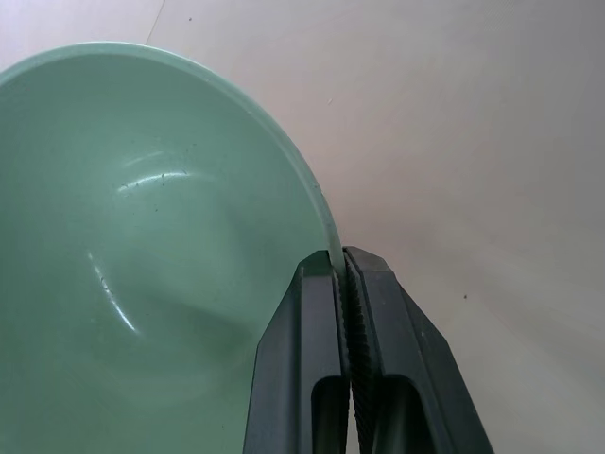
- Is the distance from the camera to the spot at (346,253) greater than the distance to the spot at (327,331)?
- yes
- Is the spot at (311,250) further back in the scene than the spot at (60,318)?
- no
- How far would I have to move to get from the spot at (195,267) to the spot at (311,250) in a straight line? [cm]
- 4.7 centimetres
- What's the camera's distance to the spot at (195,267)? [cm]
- 12.8 centimetres
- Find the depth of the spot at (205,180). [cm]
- 12.4 centimetres
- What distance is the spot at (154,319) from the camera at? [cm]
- 13.4 centimetres
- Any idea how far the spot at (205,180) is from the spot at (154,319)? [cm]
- 5.4 centimetres
